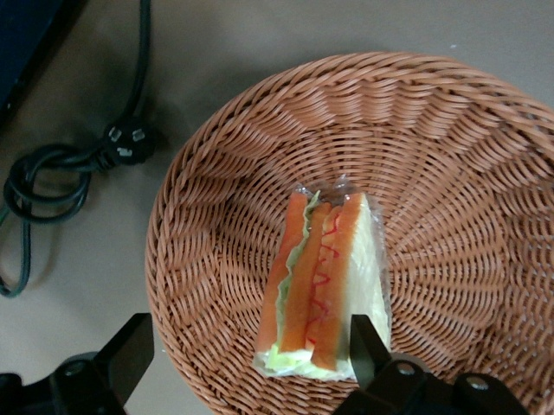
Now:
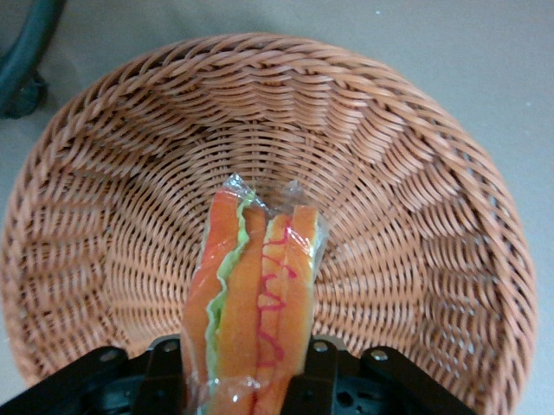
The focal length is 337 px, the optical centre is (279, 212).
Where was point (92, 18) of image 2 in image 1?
[182, 58]
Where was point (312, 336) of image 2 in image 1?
on the gripper
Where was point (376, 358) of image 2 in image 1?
on the gripper
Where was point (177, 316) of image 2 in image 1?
hidden
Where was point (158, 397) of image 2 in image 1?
on the gripper
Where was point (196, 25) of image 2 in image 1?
[276, 41]
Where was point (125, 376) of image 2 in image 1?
on the gripper
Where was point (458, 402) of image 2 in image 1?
on the gripper
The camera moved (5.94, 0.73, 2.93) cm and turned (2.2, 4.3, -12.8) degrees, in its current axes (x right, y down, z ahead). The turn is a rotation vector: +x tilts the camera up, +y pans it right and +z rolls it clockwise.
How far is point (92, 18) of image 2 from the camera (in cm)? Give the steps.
In image 1: (182, 58)
Lens distortion: small
Corrected for the turn = (182, 58) rotated by (-2.2, -4.3, 12.8) degrees = (192, 50)
Shift in x = 192 - 92 = 100 px
Pixels from centre = 192 - 279 = -87 px
Depth = (focal length * move right - pixels from centre * move ahead) / shift = (337 * 5.94 - (-87) * 2.93) / 100 = (2001.78 - (-254.91)) / 100 = 2256.69 / 100 = 22.6 cm
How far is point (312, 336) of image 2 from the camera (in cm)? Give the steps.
In image 1: it moves with the camera, so can't triangulate
Estimated depth ~ 12.4 cm
